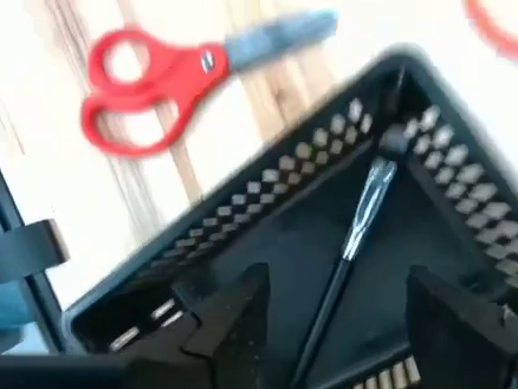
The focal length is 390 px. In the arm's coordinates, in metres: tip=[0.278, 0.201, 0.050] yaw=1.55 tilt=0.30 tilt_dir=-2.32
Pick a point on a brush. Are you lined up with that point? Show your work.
Brush: at (351, 241)
Where the gripper would land: (353, 236)
Offset right in the image ≈ -0.001 m
Offset up in the image ≈ -0.002 m
Image right, in the arm's axes = (cos(yaw), sin(yaw)) = (cos(1.55), sin(1.55)) = (0.021, 1.000)
Image up, in the arm's axes = (-sin(yaw), cos(yaw)) = (-1.000, 0.021)
Move = offset right × image right + offset up × image up = -0.001 × (0.021, 1.000) + (-0.002) × (-1.000, 0.021) = (0.002, -0.001) m
Goal = tip + move = (0.278, 0.201) + (0.002, -0.001) = (0.280, 0.200) m
Length of the move = √(0.002² + (-0.001)²) = 0.002 m
Lined up (within 0.02 m)? 0.002 < 0.02, so yes
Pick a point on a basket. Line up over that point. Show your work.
Basket: at (476, 241)
Where the gripper would land: (353, 236)
Offset right in the image ≈ 0.049 m
Offset up in the image ≈ 0.000 m
Image right, in the arm's axes = (cos(yaw), sin(yaw)) = (cos(1.55), sin(1.55)) = (0.021, 1.000)
Image up, in the arm's axes = (-sin(yaw), cos(yaw)) = (-1.000, 0.021)
Move = offset right × image right + offset up × image up = 0.049 × (0.021, 1.000) + 0.000 × (-1.000, 0.021) = (0.001, 0.049) m
Goal = tip + move = (0.278, 0.201) + (0.001, 0.049) = (0.279, 0.250) m
Length of the move = √(0.001² + 0.049²) = 0.049 m
Already lined up (within 0.02 m)? 0.049 ≥ 0.02, so no
